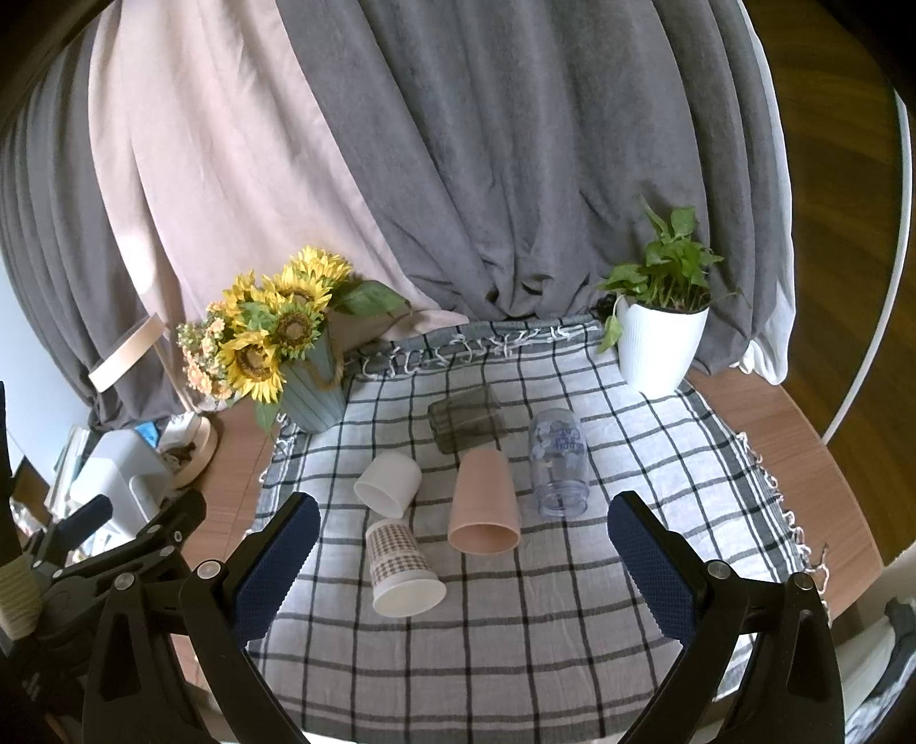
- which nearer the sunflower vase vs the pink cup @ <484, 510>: the pink cup
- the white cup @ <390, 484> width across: 0.07 m
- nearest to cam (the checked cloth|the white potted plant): the checked cloth
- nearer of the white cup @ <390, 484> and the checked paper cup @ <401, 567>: the checked paper cup
